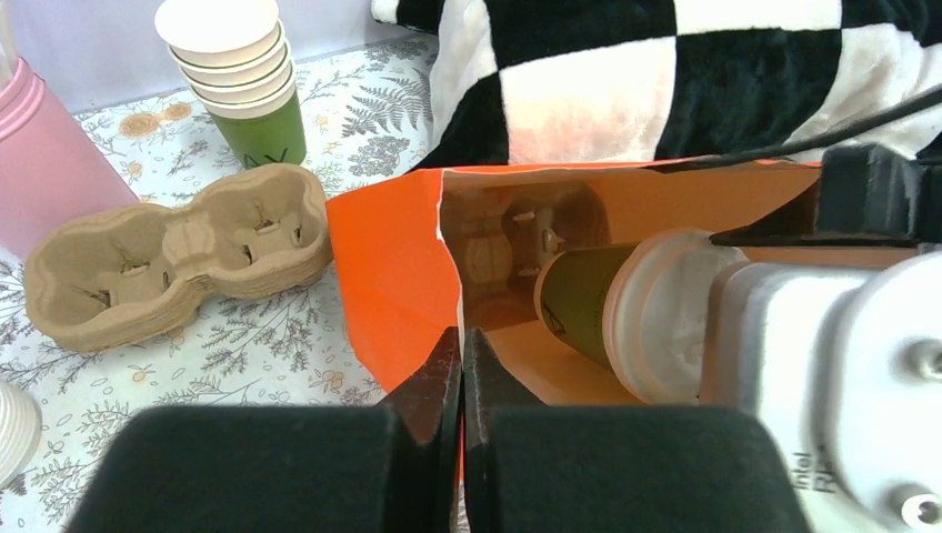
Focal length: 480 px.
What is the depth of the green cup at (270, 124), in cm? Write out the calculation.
Physical size ~ 7.0 cm
Edges: (222, 134), (301, 118)
Size in the image = sqrt((301 - 222)**2 + (134 - 118)**2) = 81 px
Distance = focal length * physical size / size in the image = 480 * 7.0 / 81 = 41.5 cm
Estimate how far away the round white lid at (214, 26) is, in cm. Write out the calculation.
Physical size ~ 8.7 cm
Edges: (156, 26), (274, 26)
Size in the image = 274 - 156 = 118 px
Distance = focal length * physical size / size in the image = 480 * 8.7 / 118 = 35.4 cm
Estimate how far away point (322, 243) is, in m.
0.37
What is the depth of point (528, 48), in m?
0.38
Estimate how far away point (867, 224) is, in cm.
10.8
